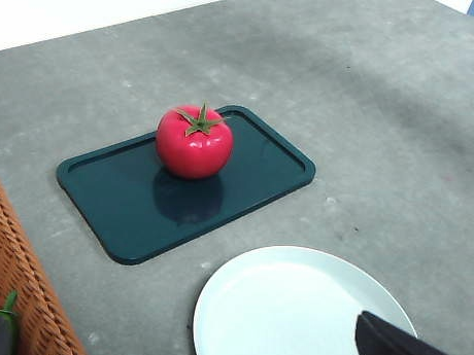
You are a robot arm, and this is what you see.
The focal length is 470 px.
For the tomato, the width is 83 millimeters.
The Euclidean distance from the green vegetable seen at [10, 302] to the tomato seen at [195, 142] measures 235 millimeters.
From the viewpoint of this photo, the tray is 489 millimeters away.
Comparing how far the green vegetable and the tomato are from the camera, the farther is the tomato.
